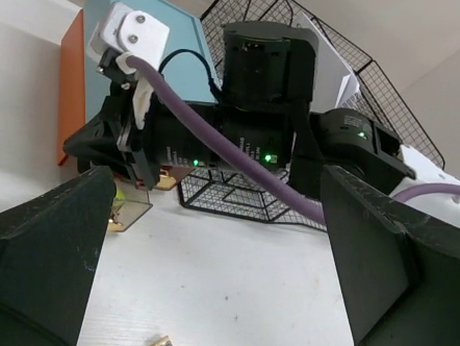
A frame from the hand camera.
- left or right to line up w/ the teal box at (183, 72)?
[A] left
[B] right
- A
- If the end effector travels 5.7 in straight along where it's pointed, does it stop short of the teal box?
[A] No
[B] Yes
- B
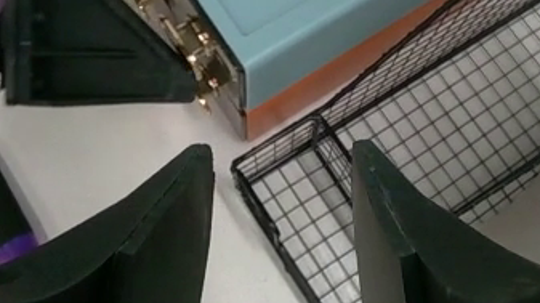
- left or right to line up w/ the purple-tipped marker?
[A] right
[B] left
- B
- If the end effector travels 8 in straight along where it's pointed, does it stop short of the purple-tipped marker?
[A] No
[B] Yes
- A
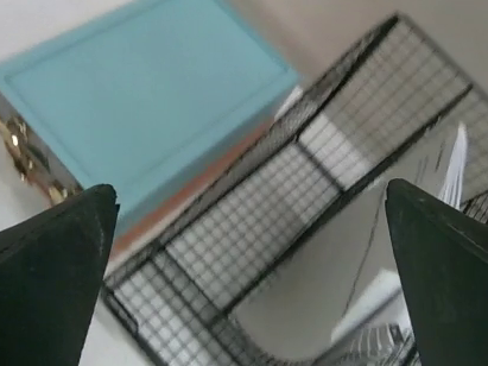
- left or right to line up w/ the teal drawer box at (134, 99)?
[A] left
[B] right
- A
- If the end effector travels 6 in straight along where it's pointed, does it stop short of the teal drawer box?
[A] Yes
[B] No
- A
